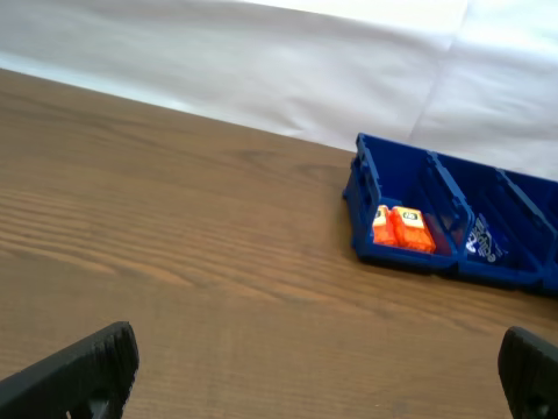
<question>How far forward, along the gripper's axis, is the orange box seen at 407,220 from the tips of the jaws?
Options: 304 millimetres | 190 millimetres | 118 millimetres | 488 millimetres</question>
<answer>304 millimetres</answer>
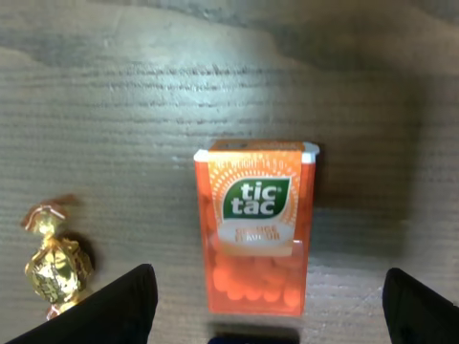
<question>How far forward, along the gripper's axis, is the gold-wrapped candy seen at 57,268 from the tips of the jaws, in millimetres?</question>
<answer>14 millimetres</answer>
